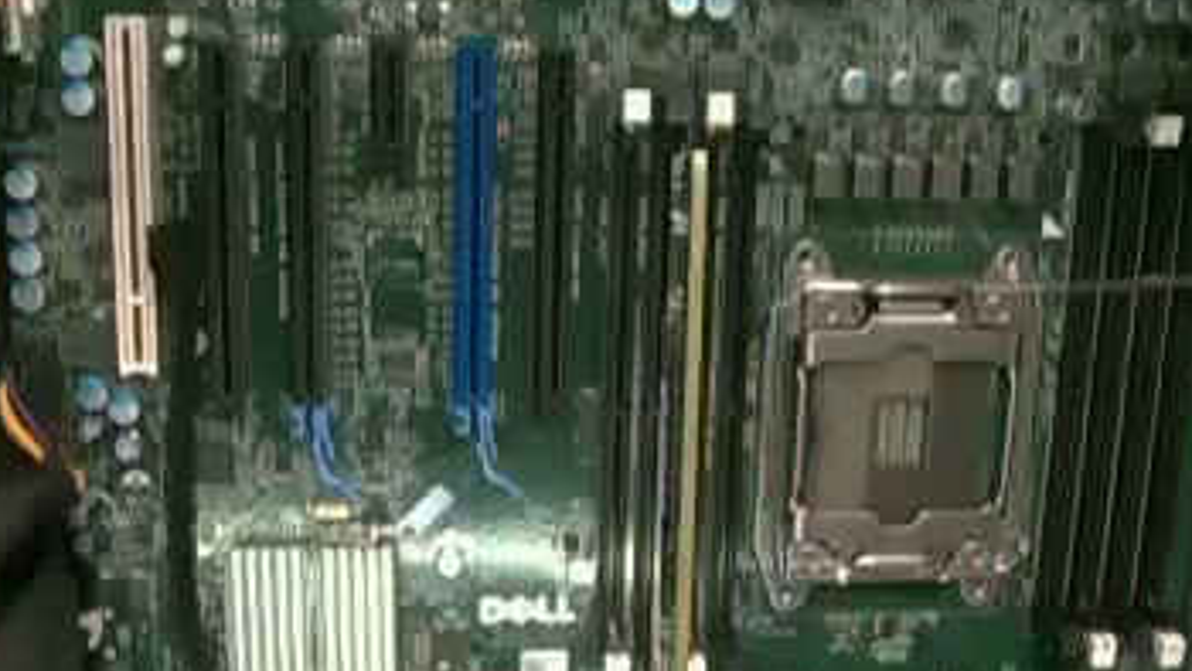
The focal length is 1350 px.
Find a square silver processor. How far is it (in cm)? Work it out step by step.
Position in the image: (914, 372)
Edges: (910, 579), (914, 280)
Size in pixels = √((914 − 910)² + (579 − 280)²) = 299 px
True size ≈ 8.3 cm
Depth = focal length × true size / size in pixels = 1350 × 8.3 / 299 = 37.5 cm
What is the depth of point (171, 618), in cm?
34.9
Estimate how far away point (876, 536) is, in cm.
36.8
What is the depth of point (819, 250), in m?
0.36
